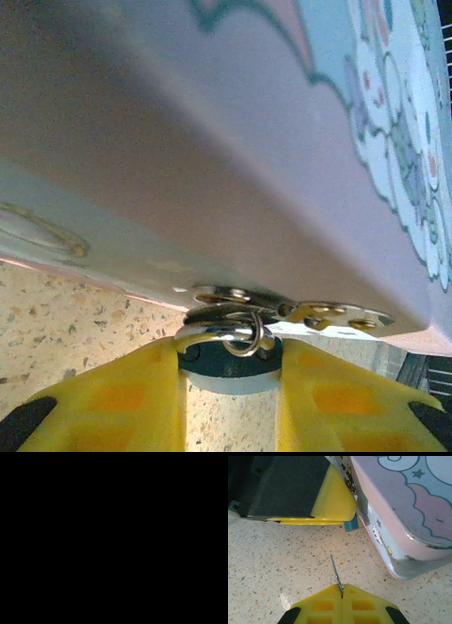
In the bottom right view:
Seen from the camera, the table at (280, 560) lies at a depth of 167 mm.
In terms of distance to the camera, between the point at (315, 541) and the point at (444, 574) the larger belongs to the point at (315, 541).
The point at (356, 540) sits 153 mm from the camera.
Of the point at (383, 573) and the point at (331, 611), the one in front from the camera's view is the point at (331, 611).
The distance separating the point at (356, 540) and the point at (331, 611) is roughly 100 mm.
The point at (375, 556) lies at roughly 141 mm from the camera.
